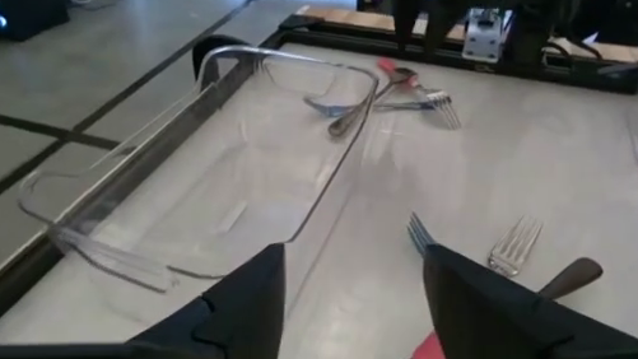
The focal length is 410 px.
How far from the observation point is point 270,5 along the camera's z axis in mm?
2917

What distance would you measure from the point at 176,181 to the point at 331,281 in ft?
0.675

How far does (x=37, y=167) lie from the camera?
5.431 feet

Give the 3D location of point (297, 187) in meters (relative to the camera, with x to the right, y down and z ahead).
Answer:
(-0.023, 0.009, 0.444)

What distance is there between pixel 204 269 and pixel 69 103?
2.061 meters

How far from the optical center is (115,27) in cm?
284.2

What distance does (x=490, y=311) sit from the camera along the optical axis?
0.071 meters

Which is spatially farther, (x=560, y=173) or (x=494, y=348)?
(x=560, y=173)

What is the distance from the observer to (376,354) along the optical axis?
29.8 centimetres

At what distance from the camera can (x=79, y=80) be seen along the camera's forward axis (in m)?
2.221

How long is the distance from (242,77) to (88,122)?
5.380 ft

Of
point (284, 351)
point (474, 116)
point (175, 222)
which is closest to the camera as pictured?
point (284, 351)

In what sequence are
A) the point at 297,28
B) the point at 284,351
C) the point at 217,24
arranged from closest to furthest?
1. the point at 284,351
2. the point at 297,28
3. the point at 217,24

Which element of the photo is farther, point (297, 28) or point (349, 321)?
point (297, 28)

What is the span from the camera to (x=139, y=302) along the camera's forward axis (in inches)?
13.10

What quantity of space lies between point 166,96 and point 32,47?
1.233 meters

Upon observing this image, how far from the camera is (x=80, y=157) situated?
170.8cm

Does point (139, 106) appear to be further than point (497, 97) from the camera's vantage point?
Yes

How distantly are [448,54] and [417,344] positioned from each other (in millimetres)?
500

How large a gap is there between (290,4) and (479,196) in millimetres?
2813

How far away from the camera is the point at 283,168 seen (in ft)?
1.542

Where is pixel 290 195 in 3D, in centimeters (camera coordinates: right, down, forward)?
(-3.0, 1.7, 43.5)

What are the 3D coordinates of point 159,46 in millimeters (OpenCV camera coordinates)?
(-991, -827, 2571)
